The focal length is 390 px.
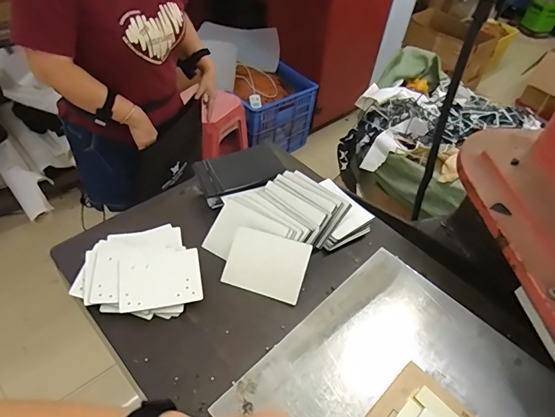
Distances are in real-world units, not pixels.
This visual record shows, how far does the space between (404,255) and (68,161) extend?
1585mm

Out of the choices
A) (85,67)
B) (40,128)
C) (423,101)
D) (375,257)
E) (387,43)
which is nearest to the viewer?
(375,257)

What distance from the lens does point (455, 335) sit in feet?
1.604

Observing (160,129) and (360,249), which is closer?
(360,249)

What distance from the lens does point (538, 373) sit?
0.462 meters

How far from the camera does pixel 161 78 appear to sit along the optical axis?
1.033 m

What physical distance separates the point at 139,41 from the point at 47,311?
1.130 metres

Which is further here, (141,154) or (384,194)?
(384,194)

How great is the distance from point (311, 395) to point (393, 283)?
0.625 ft

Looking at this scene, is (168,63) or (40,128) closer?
(168,63)

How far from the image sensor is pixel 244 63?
2181mm

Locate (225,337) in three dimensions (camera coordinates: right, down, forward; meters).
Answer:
(-0.065, 0.161, 0.490)

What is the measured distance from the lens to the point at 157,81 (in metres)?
1.031

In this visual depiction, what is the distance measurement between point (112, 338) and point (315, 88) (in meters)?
1.788

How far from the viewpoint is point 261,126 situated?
199.6 cm

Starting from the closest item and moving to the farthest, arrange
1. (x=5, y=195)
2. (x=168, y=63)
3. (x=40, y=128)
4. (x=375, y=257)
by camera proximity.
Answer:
(x=375, y=257)
(x=168, y=63)
(x=5, y=195)
(x=40, y=128)

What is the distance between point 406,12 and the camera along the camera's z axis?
7.525ft

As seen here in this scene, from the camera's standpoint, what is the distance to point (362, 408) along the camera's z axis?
0.416 meters

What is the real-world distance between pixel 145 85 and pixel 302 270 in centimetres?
73.9

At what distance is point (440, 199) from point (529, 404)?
0.678m

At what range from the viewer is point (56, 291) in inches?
59.11

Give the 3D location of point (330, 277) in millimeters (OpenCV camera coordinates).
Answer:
(75, 99, 562)

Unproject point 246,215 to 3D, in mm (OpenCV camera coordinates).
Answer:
(-44, 9, 567)
